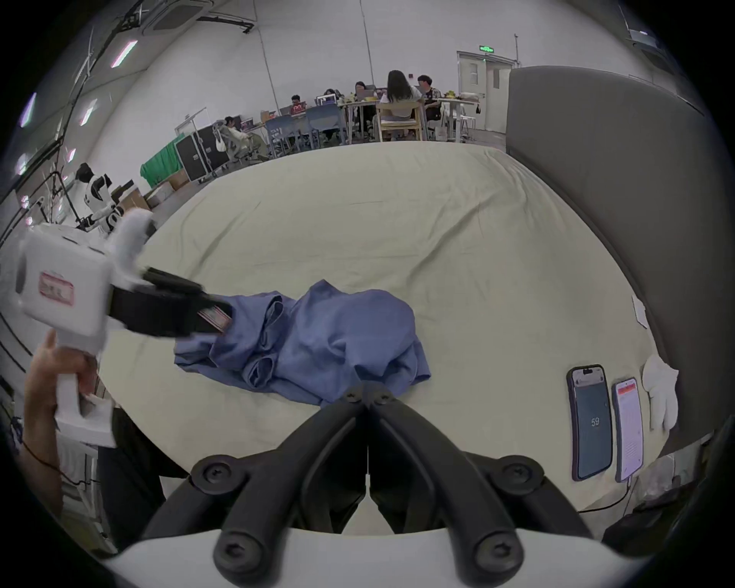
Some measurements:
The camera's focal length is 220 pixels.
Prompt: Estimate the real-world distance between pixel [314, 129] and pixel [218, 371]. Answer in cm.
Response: 337.1 cm

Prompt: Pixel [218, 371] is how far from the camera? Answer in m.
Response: 0.262 m

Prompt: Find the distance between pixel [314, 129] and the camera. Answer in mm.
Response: 2493 mm

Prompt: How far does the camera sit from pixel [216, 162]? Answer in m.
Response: 3.828 m

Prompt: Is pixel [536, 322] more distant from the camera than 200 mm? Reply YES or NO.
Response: YES

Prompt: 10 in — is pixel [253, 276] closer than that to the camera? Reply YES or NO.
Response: NO

